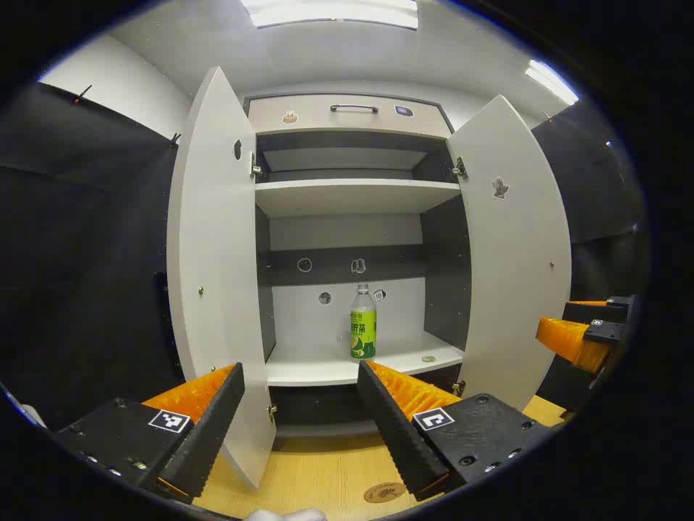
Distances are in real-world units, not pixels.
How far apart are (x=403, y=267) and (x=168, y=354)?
1051mm

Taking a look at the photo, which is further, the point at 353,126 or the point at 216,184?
the point at 353,126

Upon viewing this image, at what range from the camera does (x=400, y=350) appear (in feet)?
1.88

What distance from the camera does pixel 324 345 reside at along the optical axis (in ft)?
2.07

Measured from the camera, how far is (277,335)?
0.63m

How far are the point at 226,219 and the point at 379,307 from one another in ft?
1.81

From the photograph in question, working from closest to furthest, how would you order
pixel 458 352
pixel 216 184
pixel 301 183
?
pixel 216 184
pixel 301 183
pixel 458 352

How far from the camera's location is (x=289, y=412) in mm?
495

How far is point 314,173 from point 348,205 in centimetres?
19.5

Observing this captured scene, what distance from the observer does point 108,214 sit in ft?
1.54

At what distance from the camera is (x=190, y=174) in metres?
0.15

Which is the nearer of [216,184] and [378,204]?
[216,184]

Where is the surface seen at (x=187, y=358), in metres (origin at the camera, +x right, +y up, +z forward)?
(-0.122, -0.091, 0.136)

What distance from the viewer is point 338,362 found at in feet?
1.68

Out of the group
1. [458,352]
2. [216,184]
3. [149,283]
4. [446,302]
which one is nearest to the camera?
[216,184]

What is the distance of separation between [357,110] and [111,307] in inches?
40.35

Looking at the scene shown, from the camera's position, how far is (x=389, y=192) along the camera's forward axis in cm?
49.9

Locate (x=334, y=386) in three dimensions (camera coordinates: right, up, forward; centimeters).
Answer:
(-2.1, -46.5, 65.2)

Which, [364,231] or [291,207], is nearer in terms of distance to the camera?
[291,207]

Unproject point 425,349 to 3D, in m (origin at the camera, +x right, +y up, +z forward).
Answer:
(0.220, -0.264, 0.553)

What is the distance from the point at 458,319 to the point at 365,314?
0.25 meters

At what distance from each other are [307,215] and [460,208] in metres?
0.42

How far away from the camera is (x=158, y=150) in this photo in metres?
0.70
